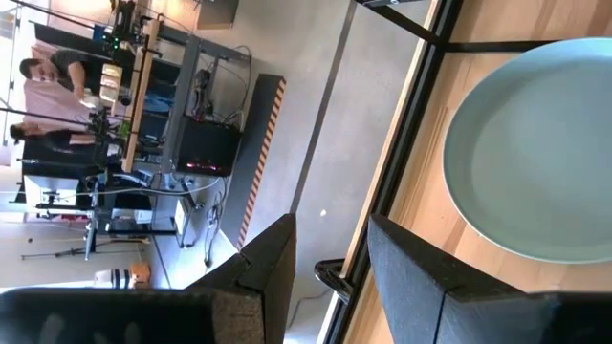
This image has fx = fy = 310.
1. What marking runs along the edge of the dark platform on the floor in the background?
It has a strip of diagonal orange and dark stripes, like hazard tape.
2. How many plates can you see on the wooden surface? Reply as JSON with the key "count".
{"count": 1}
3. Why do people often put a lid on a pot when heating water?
A lid keeps heat and steam in, so the water boils sooner.
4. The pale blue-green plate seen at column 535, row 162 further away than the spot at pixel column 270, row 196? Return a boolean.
false
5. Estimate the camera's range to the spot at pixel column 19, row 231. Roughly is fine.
about 438 cm
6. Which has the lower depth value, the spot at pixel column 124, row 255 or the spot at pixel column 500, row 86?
the spot at pixel column 500, row 86
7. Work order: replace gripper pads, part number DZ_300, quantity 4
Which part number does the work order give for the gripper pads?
The work order gives the part number DZ_300.
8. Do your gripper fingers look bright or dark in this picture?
They look dark, almost black, with little detail showing on them.
